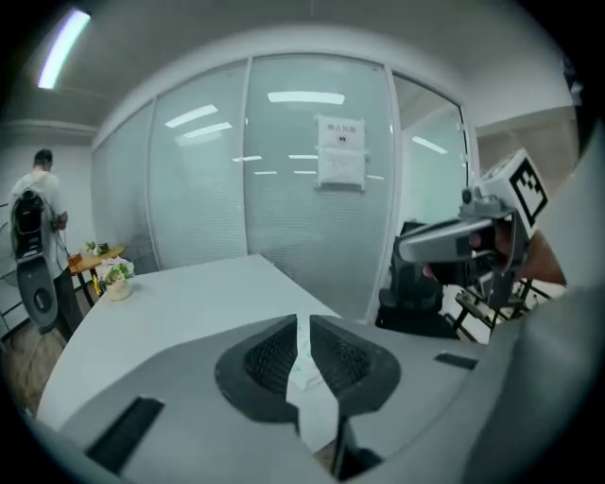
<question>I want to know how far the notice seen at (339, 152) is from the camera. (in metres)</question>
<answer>about 0.849 metres</answer>
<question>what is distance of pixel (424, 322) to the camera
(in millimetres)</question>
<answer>about 695 millimetres</answer>
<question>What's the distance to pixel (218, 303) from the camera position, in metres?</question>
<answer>about 0.485 metres</answer>
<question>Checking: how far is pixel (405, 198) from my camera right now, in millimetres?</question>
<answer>about 994 millimetres</answer>
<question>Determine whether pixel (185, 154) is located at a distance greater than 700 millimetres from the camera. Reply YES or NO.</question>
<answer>YES</answer>
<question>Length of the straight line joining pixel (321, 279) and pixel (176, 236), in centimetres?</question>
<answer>about 140.1 centimetres</answer>
